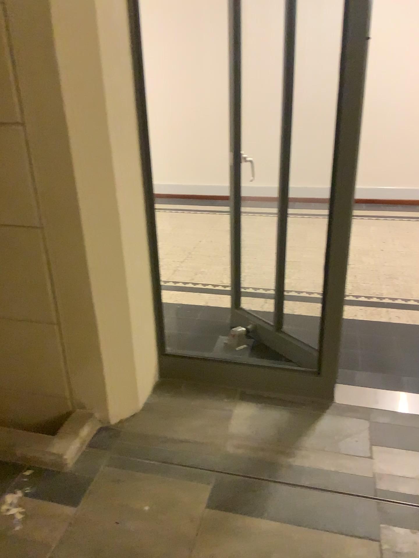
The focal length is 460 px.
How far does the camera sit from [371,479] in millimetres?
1766

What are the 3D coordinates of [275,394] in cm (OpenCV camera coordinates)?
(33, 60, 227)

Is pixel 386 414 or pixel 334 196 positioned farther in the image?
pixel 386 414

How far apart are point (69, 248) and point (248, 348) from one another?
3.98 feet

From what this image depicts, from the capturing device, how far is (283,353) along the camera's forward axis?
2322 millimetres

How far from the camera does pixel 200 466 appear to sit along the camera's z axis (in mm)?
1863

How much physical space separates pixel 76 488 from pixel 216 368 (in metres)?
0.87

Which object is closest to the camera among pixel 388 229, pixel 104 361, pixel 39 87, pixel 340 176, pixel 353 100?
pixel 39 87

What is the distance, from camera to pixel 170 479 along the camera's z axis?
181cm

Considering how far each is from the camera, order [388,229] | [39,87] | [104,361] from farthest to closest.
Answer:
[388,229]
[104,361]
[39,87]

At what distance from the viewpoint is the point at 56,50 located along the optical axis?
1.54 m

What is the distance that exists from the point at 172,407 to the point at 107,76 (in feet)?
4.83

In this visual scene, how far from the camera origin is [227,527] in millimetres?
1603

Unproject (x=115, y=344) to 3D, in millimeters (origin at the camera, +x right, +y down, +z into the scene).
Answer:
(-402, 309, 2002)

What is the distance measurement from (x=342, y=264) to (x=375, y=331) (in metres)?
1.05

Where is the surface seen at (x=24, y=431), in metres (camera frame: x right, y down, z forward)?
(-0.82, 0.71, 2.06)

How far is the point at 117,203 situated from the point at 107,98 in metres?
0.38

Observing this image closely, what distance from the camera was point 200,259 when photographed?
4172 millimetres

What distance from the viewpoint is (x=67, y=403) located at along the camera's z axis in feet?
7.07

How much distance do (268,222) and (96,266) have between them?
168cm

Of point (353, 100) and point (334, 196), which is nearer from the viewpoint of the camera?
point (353, 100)

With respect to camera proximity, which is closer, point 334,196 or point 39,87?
point 39,87

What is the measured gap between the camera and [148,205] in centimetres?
206
